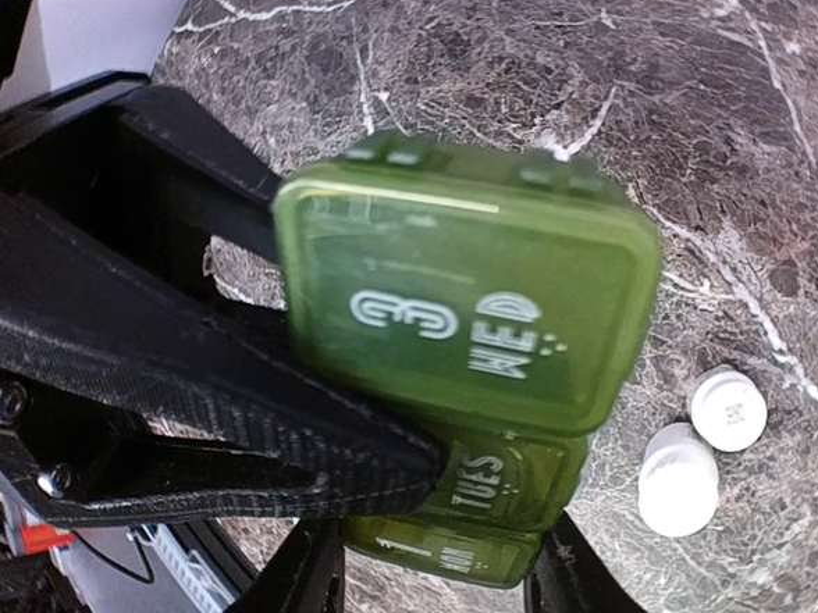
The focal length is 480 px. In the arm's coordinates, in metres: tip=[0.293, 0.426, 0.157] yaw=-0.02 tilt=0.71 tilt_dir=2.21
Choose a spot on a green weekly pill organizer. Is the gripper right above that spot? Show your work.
Green weekly pill organizer: pixel (466, 307)
Where the gripper would land: (433, 522)
Offset right in the picture ≈ 0.027 m
Offset up in the picture ≈ 0.045 m
Picture right, in the arm's axes = (cos(yaw), sin(yaw)) = (cos(-0.02), sin(-0.02)) = (1.000, -0.020)
Picture up, in the arm's axes = (-sin(yaw), cos(yaw)) = (0.020, 1.000)
Move = offset right * picture right + offset up * picture up = 0.027 * (1.000, -0.020) + 0.045 * (0.020, 1.000) = (0.028, 0.044) m
Target = tip + move = (0.293, 0.426) + (0.028, 0.044) = (0.321, 0.470) m
Distance to move = sqrt(0.028^2 + 0.044^2) = 0.052 m
Lined up (within 0.02 m)? 0.052 >= 0.02, so no
